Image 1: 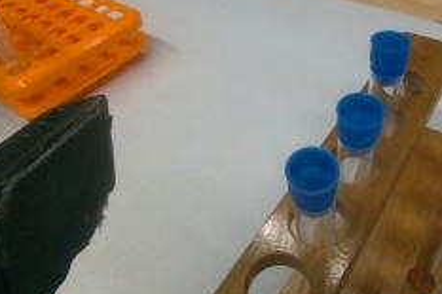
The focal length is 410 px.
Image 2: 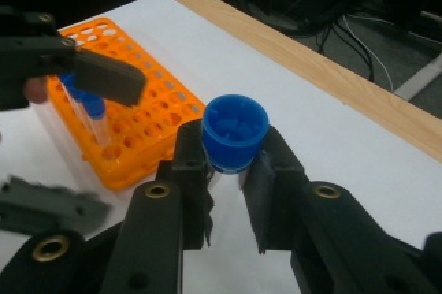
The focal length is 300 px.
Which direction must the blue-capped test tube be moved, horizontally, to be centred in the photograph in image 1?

left

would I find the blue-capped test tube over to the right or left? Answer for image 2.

left

